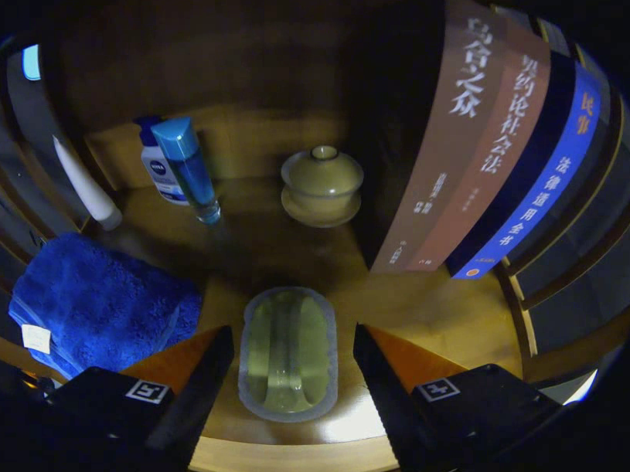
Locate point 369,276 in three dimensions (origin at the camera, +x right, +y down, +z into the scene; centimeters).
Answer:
(5.2, 4.5, 23.7)

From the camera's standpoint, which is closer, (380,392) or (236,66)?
(380,392)

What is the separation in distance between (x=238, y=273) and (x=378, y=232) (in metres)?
0.137

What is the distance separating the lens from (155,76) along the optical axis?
0.171m

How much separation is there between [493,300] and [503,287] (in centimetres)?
2.3

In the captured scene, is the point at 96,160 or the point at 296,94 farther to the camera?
the point at 96,160

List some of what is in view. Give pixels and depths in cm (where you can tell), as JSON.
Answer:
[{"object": "lid", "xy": [322, 183], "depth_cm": 22.8}, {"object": "clear blue bottle", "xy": [190, 168]}, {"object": "pale green oval dish", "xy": [287, 352], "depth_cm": 14.6}, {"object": "blue towel", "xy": [100, 303], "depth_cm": 13.7}, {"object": "blue cap", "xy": [176, 137], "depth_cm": 16.6}, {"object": "white tube", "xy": [86, 183], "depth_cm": 19.5}]

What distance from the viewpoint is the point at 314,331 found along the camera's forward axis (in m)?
0.163

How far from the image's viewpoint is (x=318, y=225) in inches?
10.21

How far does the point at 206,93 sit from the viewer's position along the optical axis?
0.206m

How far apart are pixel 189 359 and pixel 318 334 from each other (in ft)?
0.306

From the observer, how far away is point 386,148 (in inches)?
7.24

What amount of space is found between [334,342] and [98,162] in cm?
39.7

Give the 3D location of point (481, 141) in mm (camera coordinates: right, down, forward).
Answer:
(95, -59, 110)

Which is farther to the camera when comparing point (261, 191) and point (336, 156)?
point (261, 191)

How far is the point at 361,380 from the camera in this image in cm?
17.3

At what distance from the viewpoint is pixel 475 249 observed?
0.193 meters

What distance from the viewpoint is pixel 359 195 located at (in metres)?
0.268
